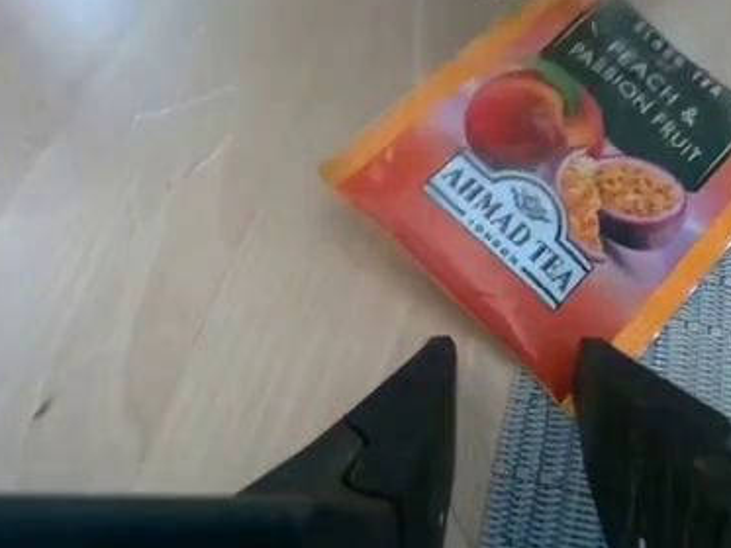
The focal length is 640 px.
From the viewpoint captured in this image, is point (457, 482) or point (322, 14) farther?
point (322, 14)

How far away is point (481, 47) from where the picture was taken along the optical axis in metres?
0.119

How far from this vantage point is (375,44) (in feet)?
0.480

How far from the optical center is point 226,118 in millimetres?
138

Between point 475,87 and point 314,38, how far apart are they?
0.049 meters

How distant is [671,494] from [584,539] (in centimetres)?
2.7

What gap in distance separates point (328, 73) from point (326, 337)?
6.4 centimetres

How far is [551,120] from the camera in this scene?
0.115 meters

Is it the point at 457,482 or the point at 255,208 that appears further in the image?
the point at 255,208

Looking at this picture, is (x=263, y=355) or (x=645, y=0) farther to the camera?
(x=645, y=0)

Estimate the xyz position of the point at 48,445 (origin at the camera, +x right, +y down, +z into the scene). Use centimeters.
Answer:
(-4.7, 2.6, 10.3)

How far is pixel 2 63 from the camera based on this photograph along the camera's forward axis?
0.149 meters

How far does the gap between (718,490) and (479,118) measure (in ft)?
0.252

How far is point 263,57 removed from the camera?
14.6 cm

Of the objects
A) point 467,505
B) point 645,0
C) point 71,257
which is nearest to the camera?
point 467,505

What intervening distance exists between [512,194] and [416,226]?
0.018 meters

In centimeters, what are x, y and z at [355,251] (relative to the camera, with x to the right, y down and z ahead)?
(-0.1, -0.4, 11.9)

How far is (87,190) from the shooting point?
0.427 feet

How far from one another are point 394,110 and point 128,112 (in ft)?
0.196

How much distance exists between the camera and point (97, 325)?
114 mm

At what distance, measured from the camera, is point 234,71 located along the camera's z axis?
145 millimetres

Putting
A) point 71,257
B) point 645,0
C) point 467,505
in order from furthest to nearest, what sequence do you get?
point 645,0, point 71,257, point 467,505

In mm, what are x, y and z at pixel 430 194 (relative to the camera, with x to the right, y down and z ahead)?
(12, -14, 111)
